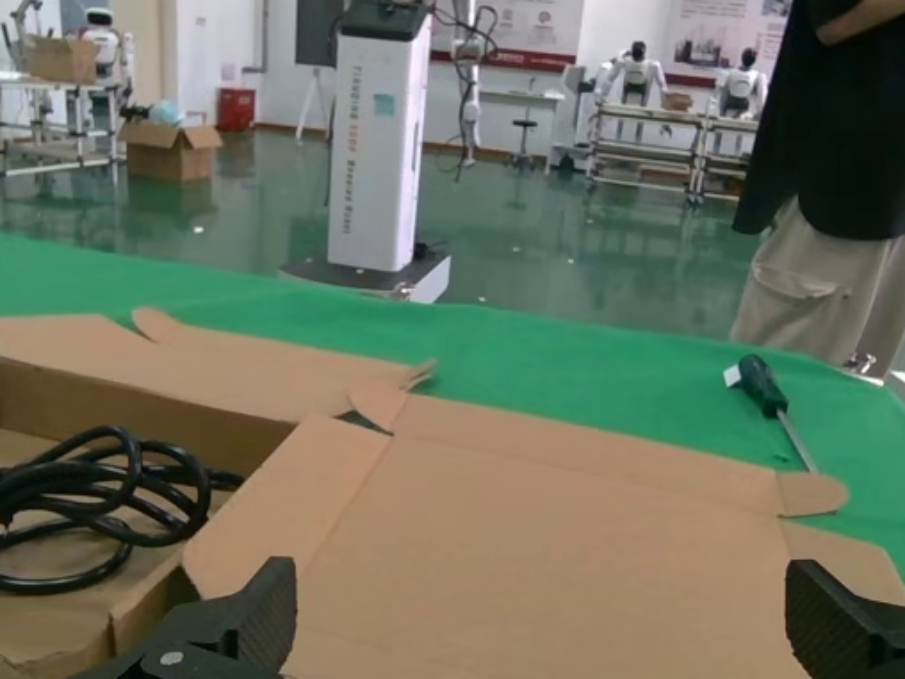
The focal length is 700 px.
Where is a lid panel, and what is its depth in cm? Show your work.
Position in the image: (538, 539)
Endpoints: (186, 552), (886, 552)
Size in pixels = 886 - 186 = 700 px
Physical size ≈ 34.7 cm
Depth = focal length * physical size / size in pixels = 700 * 34.7 / 700 = 34.7 cm
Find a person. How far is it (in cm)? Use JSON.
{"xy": [868, 104], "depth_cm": 118.3}
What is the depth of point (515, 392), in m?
0.632
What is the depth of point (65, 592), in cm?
34.8
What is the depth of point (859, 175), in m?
1.213
